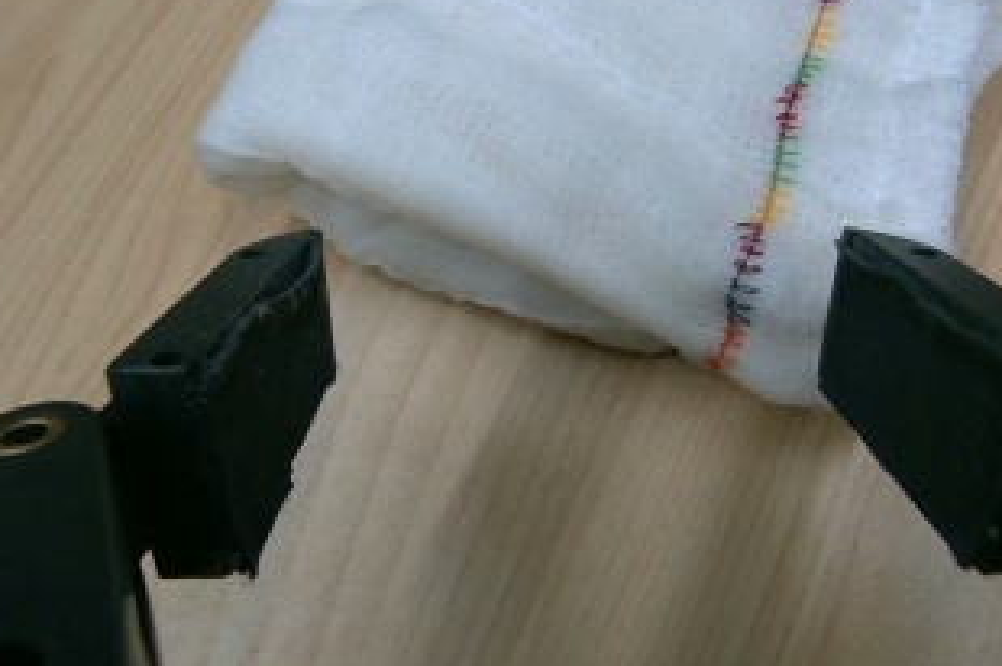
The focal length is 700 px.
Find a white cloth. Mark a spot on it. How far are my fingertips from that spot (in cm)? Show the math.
Where the fingertips would meet: pixel (594, 331), depth ~ 11.2 cm
White cloth: pixel (583, 105), depth ~ 11.9 cm
Ahead = object depth - fingertip depth = 11.9 - 11.2 = 0.7 cm
Right of the fingertips ~ -0.1 cm
Down from the fingertips ~ -3.8 cm
Distance = sqrt(ahead**2 + right**2 + down**2) = sqrt(0.7**2 + (-0.1)**2 + (-3.8)**2) = 3.9 cm
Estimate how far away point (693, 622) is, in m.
0.110
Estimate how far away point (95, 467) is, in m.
0.062
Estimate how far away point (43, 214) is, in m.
0.166
